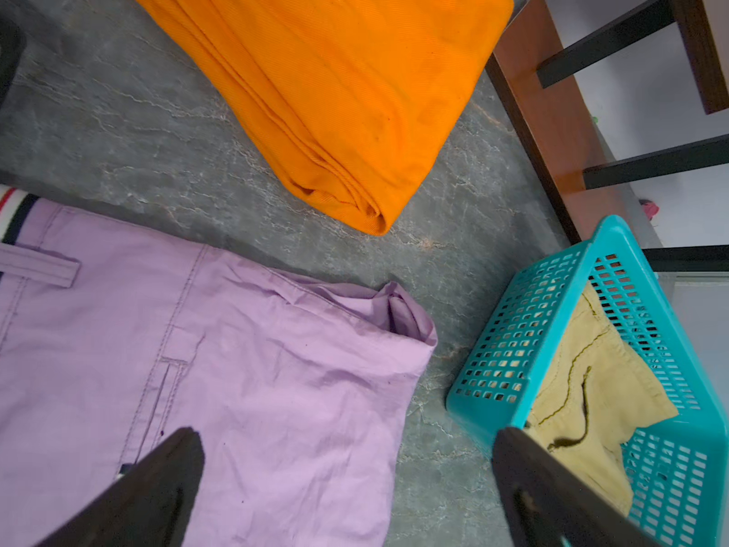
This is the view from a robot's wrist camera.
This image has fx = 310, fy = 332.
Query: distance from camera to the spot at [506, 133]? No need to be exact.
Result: approx. 16 inches
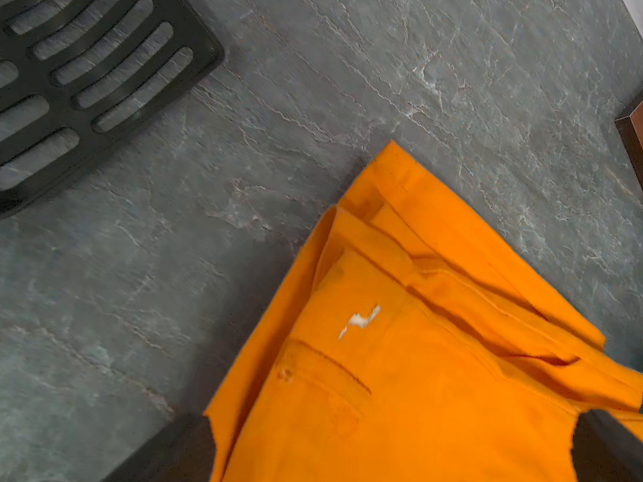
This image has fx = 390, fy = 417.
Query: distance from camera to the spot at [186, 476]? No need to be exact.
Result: approx. 4 inches
